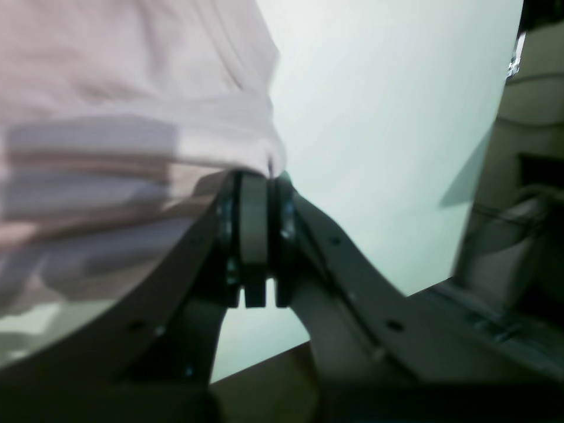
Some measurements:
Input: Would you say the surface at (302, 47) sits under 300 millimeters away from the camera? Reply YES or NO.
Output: YES
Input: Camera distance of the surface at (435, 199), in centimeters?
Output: Around 29.7 centimeters.
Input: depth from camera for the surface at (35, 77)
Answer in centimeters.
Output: Its depth is about 11.4 centimeters.
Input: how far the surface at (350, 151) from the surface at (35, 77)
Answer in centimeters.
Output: 17.3 centimeters or so.
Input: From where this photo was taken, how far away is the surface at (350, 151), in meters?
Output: 0.222 meters.
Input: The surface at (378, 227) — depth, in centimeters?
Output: It's roughly 26.9 centimeters from the lens.
